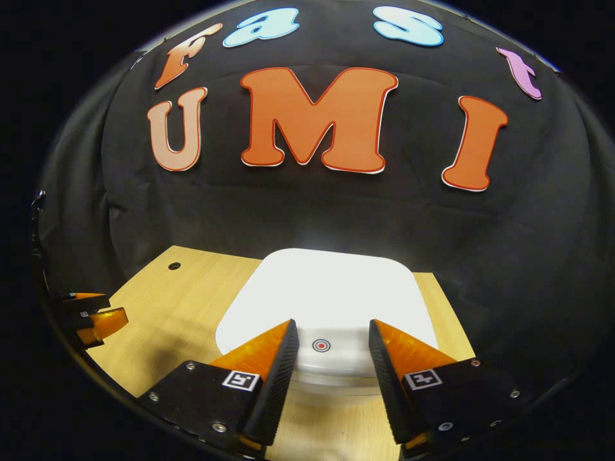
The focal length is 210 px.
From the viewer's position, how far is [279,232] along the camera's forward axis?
58.6 centimetres

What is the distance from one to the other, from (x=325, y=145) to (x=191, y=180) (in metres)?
0.418

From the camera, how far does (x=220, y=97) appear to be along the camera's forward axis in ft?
1.197

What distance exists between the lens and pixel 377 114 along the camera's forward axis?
1.109 ft

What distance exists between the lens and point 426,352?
83 mm

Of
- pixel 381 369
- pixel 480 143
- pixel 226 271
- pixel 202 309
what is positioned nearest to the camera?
pixel 381 369

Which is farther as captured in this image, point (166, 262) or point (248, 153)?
point (166, 262)

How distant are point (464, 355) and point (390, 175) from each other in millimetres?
539

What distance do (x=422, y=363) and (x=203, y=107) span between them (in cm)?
64.0

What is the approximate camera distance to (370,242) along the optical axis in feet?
1.789

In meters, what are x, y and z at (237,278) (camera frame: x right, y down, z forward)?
(-0.227, 0.169, 0.610)

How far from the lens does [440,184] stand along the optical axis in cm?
39.8

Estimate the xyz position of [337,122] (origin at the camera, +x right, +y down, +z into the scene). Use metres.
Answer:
(0.055, -0.253, 0.365)

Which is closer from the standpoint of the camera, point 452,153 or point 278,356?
point 278,356

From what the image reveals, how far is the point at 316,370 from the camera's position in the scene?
0.450 feet

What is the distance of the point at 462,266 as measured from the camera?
51.1 cm

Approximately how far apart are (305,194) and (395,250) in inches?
12.20

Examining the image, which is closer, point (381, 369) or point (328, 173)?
point (381, 369)

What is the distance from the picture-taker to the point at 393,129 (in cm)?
35.3

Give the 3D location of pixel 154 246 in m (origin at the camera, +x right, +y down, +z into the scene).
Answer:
(-0.663, 0.069, 0.695)

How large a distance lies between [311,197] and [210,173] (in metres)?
0.298

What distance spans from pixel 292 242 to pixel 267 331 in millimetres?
472

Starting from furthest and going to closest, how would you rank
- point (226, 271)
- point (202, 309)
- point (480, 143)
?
point (226, 271) → point (202, 309) → point (480, 143)
